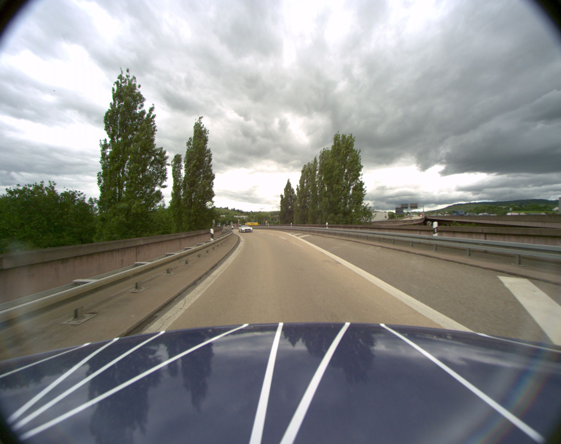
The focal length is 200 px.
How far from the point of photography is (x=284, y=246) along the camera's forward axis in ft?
43.4

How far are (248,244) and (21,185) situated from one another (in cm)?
2869

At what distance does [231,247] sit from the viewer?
42.1 feet

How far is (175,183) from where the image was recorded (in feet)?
81.6

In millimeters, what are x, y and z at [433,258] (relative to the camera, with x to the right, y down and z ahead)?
(5761, 1278, 7462)

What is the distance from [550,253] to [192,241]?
1316cm

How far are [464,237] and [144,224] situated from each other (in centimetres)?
1993

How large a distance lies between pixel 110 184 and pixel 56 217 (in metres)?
18.9

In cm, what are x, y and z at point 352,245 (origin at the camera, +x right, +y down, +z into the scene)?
(453, 132, 1251)

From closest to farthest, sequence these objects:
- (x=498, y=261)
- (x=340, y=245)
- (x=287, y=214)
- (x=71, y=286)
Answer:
(x=71, y=286) → (x=498, y=261) → (x=340, y=245) → (x=287, y=214)

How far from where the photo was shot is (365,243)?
41.9 feet

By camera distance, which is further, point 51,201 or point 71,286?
point 51,201

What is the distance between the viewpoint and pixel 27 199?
21.8m

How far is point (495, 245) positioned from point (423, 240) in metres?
2.06

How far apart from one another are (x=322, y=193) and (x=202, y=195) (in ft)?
66.3

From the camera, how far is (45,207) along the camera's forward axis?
22067 mm

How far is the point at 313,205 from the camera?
43.0m

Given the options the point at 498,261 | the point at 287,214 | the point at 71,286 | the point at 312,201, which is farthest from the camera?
the point at 287,214

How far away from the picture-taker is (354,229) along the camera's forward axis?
55.1ft

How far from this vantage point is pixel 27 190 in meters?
21.6

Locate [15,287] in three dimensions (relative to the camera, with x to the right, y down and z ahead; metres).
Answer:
(-4.15, 0.98, 3.08)

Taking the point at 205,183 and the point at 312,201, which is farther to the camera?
the point at 312,201

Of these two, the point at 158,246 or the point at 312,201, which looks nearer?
the point at 158,246
